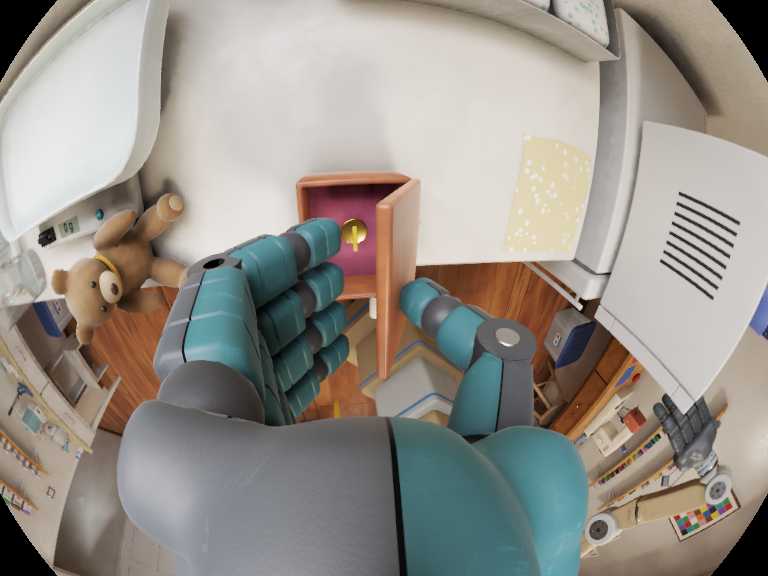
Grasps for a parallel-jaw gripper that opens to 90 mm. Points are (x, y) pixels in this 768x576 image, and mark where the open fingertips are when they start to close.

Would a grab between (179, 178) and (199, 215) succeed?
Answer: No

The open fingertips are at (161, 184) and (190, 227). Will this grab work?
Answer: Yes

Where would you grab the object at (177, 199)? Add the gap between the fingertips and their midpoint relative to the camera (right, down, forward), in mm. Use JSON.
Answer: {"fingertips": [[158, 189], [195, 218]], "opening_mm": 66, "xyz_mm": [-240, -98, 226]}

